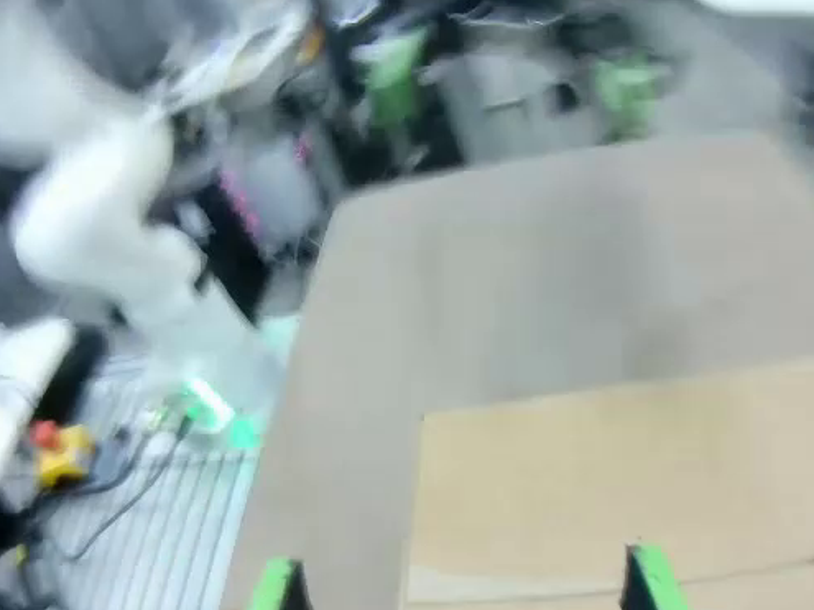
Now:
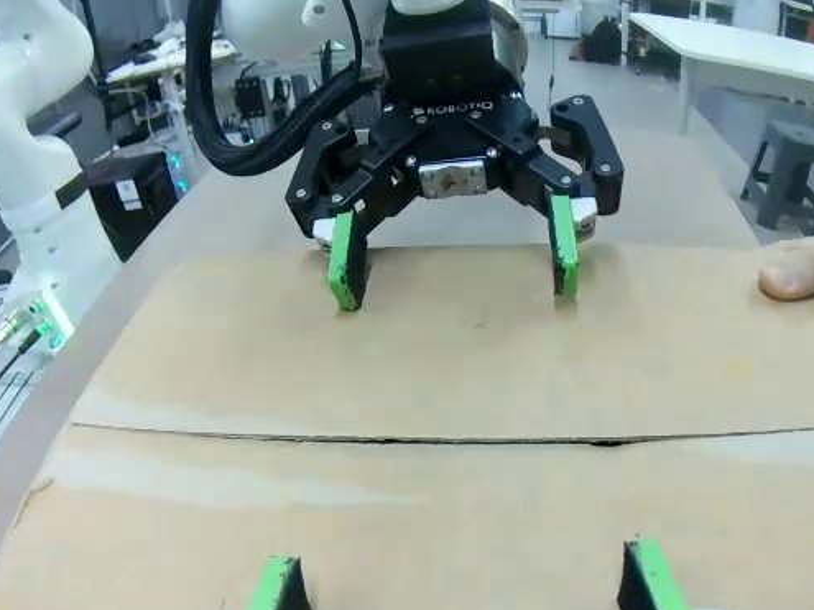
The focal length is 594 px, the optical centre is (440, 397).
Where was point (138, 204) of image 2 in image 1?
[212, 230]
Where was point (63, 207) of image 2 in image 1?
[201, 296]
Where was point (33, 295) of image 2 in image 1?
[180, 382]
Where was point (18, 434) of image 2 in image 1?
[253, 551]
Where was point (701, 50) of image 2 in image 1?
[747, 6]
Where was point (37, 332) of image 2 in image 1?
[188, 416]
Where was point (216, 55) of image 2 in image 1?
[256, 70]
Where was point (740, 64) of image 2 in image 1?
[788, 18]
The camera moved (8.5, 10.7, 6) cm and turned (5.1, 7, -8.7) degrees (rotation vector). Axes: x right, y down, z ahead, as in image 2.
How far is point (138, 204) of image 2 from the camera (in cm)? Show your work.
Same point in image 1: (212, 230)
Lens distortion: too large to triangulate
Depth by eye ≈ 177.8 cm
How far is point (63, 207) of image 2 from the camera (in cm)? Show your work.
Same point in image 1: (201, 296)
Lens distortion: too large to triangulate
Depth by eye ≈ 54.6 cm
